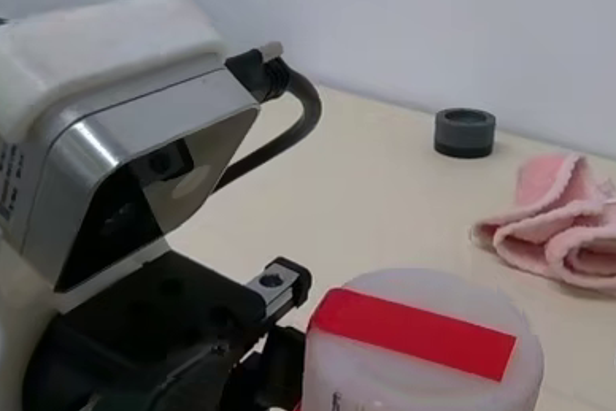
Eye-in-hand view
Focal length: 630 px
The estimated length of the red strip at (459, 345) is 33mm.
